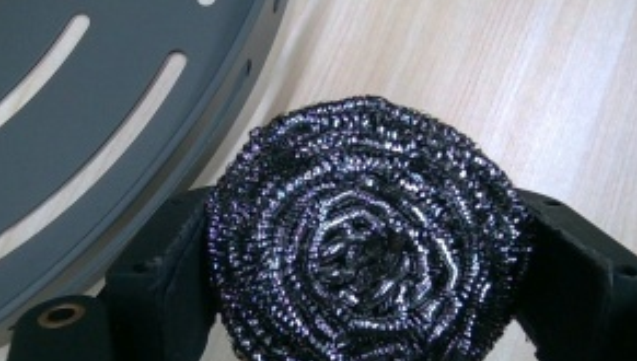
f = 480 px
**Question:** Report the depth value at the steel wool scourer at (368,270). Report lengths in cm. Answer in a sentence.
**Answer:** The picture puts the steel wool scourer at (368,270) at a depth of 8.0 centimetres.

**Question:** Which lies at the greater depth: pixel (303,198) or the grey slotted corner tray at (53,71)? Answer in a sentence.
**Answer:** Of pixel (303,198) and the grey slotted corner tray at (53,71), the more remote from the camera is the grey slotted corner tray at (53,71).

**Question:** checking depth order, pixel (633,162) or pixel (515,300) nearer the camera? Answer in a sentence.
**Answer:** In the depth comparison of pixel (633,162) and pixel (515,300), the closer one is pixel (515,300).

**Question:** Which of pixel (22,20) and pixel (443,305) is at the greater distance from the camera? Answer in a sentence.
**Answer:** Checking pixel (22,20) against pixel (443,305), the farther from the camera turns out to be pixel (22,20).

